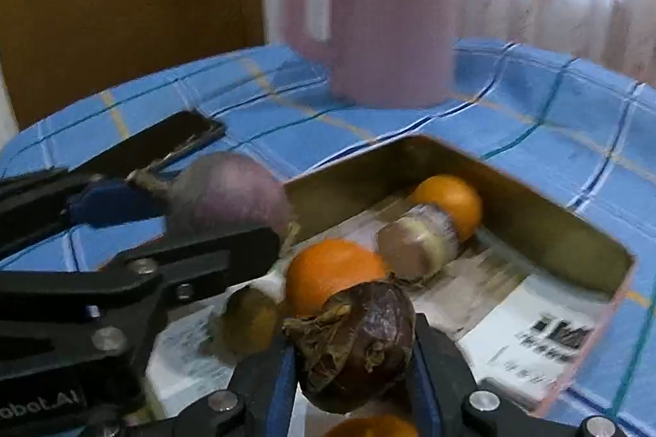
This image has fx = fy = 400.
Please work out how wide the wrinkled dark brown fruit at [356, 347] is. 3.5 centimetres
